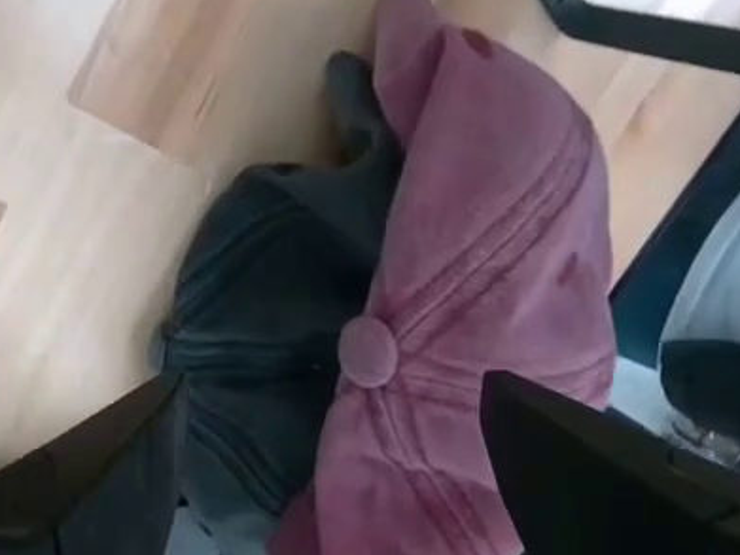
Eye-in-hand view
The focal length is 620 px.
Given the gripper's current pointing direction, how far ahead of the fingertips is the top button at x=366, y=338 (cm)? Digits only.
3.6
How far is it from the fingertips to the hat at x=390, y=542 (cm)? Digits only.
7.8
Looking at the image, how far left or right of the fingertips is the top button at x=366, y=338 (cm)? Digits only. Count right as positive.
0.9
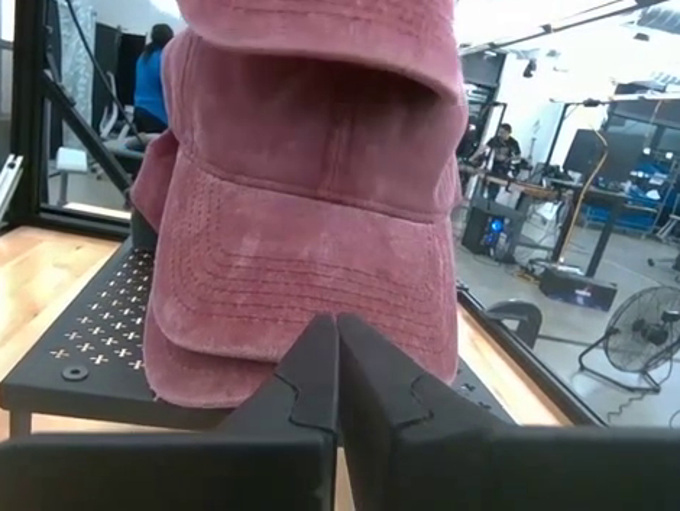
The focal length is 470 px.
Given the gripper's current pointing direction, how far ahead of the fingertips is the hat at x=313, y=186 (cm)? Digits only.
6.2
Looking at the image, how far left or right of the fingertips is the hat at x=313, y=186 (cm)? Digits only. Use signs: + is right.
-0.3
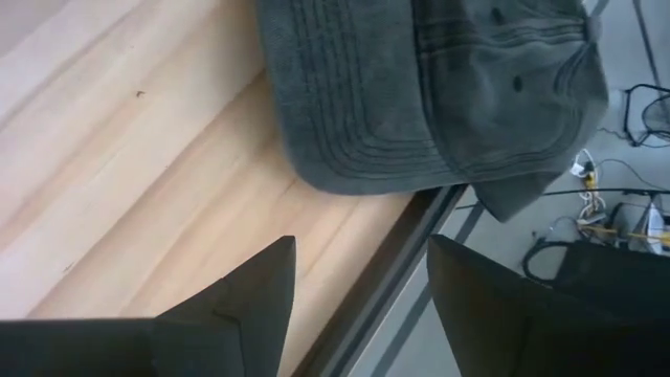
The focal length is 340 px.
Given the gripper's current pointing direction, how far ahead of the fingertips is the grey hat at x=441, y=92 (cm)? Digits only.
7.4
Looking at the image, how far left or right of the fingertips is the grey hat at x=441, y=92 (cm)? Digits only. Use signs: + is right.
4.2
